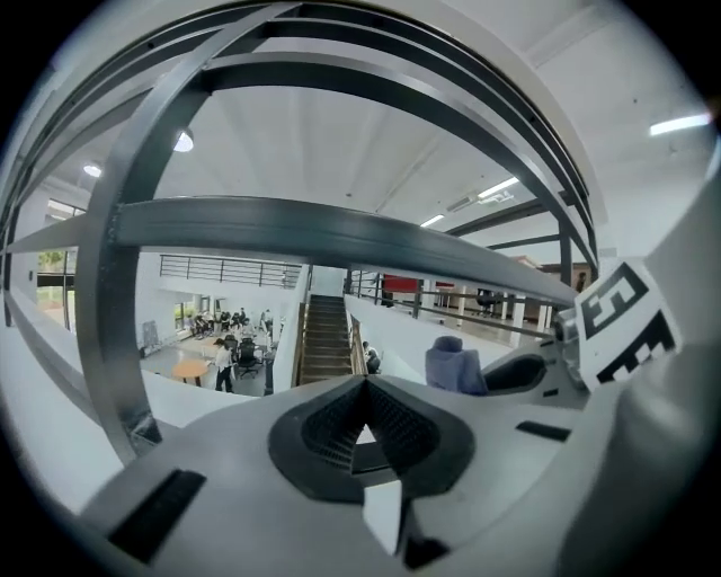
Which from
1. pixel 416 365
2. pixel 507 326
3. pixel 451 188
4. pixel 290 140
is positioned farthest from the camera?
pixel 451 188

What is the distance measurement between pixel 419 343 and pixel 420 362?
191 mm

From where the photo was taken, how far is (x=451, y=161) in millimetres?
3043

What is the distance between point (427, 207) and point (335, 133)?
372.1 cm

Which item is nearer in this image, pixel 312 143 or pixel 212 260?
pixel 312 143

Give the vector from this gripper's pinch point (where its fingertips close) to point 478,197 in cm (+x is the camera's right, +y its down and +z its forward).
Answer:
(272.5, -224.9, 320.4)

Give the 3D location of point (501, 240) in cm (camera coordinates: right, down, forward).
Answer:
(408.3, -145.3, 410.8)

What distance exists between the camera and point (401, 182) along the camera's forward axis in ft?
13.599

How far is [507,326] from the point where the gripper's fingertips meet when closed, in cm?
116.8

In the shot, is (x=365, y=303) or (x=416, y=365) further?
(x=365, y=303)

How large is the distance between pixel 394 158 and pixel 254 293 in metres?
5.889

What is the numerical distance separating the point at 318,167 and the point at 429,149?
117.36 inches

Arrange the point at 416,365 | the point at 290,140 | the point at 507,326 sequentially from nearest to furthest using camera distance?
the point at 507,326 < the point at 416,365 < the point at 290,140

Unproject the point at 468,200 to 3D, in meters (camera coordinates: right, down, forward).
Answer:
(2.580, -2.218, 3.528)

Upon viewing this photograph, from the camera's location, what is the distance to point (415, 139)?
2.770 meters

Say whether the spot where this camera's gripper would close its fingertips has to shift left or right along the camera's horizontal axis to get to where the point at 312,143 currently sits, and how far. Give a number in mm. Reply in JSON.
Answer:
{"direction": "left", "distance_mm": 1211}

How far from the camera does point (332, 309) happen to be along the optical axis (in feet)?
17.816

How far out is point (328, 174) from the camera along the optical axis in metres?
4.372

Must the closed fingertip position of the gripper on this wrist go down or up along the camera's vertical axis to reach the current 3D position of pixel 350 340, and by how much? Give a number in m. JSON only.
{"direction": "down", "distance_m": 1.341}

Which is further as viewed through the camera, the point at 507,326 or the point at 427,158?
the point at 427,158

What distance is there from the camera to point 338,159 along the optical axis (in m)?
3.755

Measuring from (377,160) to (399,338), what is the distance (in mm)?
4150

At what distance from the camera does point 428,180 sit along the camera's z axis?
391.3 centimetres

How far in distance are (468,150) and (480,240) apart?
121.90 inches

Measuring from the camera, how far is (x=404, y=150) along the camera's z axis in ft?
10.356

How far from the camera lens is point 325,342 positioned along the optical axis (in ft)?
14.251

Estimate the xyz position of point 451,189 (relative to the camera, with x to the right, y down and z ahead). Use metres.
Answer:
(2.442, -2.787, 4.038)
